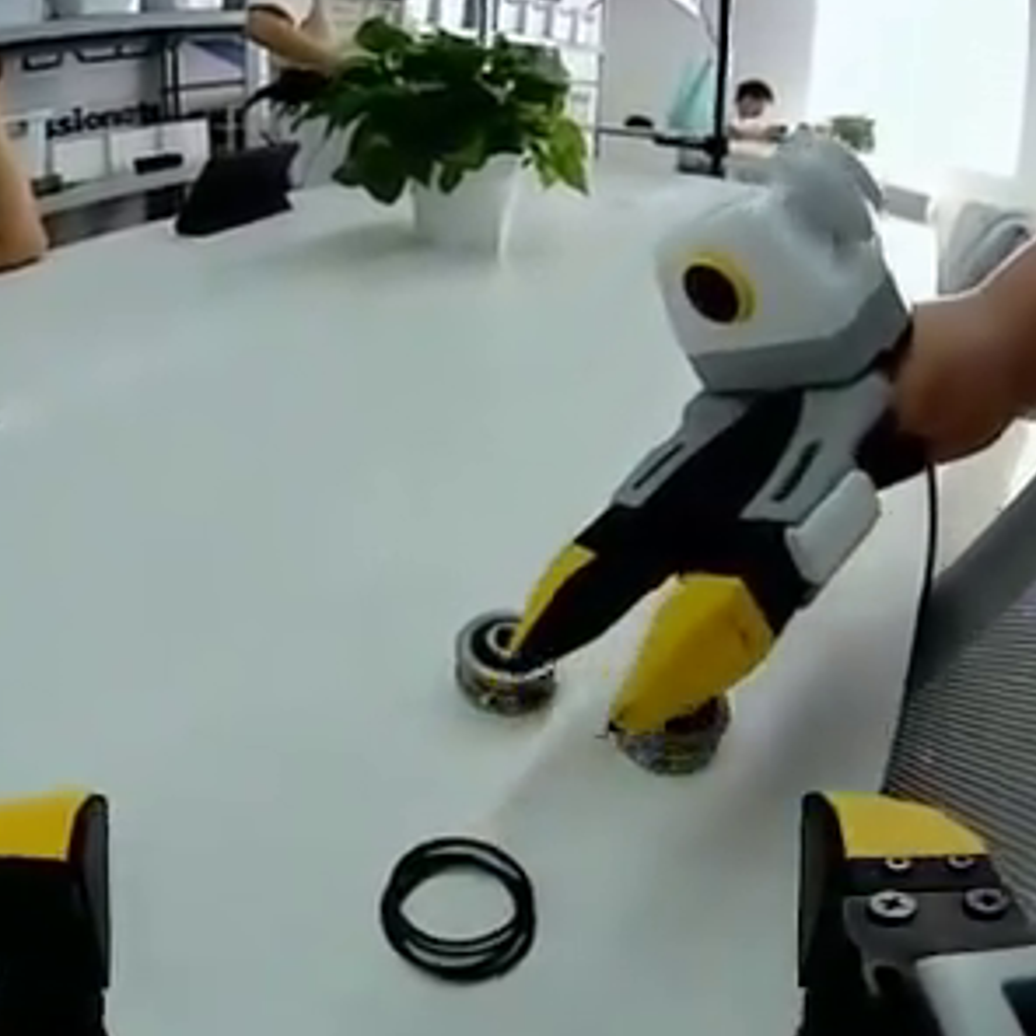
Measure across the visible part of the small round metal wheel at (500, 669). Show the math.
Actual size ≈ 4.3 cm
Opposite edges: (469, 623), (530, 712)
Apparent size = √((530 - 469)² + (712 - 623)²) = 108 px
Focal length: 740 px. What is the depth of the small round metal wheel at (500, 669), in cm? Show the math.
Depth = focal length × actual size / apparent size = 740 × 4.3 / 108 = 29.5 cm
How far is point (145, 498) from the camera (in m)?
0.40
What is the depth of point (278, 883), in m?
0.21
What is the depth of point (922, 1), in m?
3.76
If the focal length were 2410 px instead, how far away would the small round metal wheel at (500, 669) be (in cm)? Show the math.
Depth = focal length × actual size / apparent size = 2410 × 4.3 / 108 = 96.0 cm
